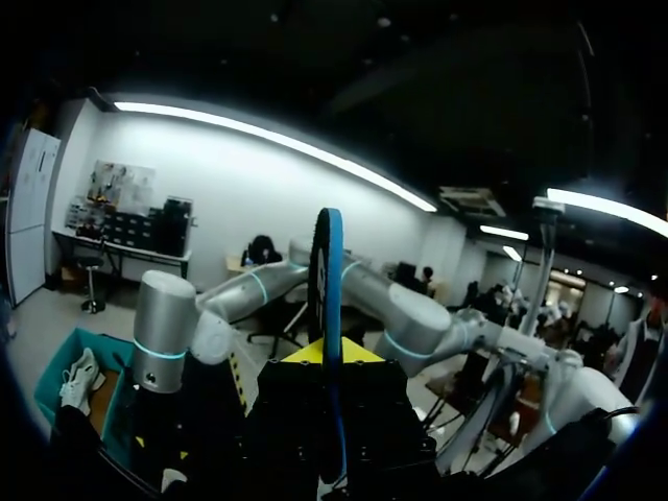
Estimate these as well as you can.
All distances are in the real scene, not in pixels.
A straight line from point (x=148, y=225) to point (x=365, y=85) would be 9.4 feet long.
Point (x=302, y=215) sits 10.9 feet from the camera.
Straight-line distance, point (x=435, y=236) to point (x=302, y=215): 10.4 feet.
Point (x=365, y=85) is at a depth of 5.6 feet.
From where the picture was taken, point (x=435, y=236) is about 15.6 feet away.
